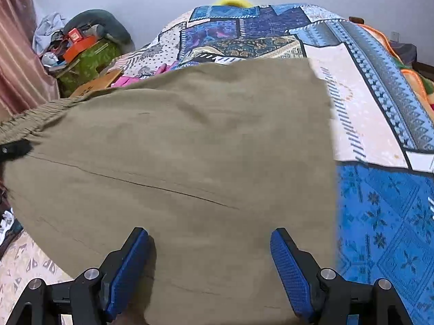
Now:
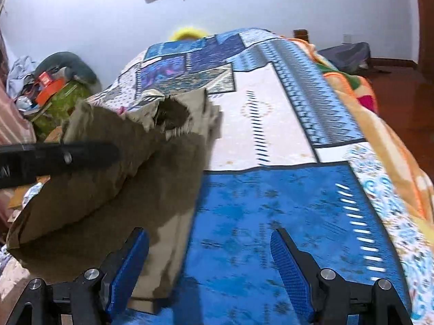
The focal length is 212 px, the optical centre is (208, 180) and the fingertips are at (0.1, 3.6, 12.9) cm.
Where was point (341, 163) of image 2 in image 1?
[428, 174]
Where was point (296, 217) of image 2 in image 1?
[397, 232]
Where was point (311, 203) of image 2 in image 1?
[410, 217]
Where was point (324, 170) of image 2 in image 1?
[416, 179]
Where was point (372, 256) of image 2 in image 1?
out of view
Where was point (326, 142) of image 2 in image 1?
[412, 145]
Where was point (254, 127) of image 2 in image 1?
[338, 111]
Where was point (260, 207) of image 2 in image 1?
[365, 214]
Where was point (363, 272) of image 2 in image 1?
out of view
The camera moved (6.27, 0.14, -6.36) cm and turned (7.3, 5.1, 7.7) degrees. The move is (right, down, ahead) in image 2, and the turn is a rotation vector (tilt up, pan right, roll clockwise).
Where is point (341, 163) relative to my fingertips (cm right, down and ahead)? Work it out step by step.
Same point in image 1: (428, 174)
Lens distortion: too large to triangulate
Estimated depth ~ 21.9 cm
Right of the camera ~ 16.0 cm
Down from the camera ~ -2.1 cm
From the fingertips = (right, down, depth) - fingertips = (16.0, -2.1, 21.9) - (0.1, 3.6, 12.9) = (15.9, -5.7, 9.0) cm
Would the fingertips close on that exact spot? no
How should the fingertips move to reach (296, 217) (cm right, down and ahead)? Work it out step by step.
Same point in image 1: (397, 232)
Lens distortion: too large to triangulate
Estimated depth ~ 18.5 cm
Right of the camera ~ 8.2 cm
Down from the camera ~ 3.5 cm
From the fingertips = (right, down, depth) - fingertips = (8.2, 3.5, 18.5) - (0.1, 3.6, 12.9) = (8.1, -0.1, 5.6) cm
Would the fingertips close on that exact spot? no
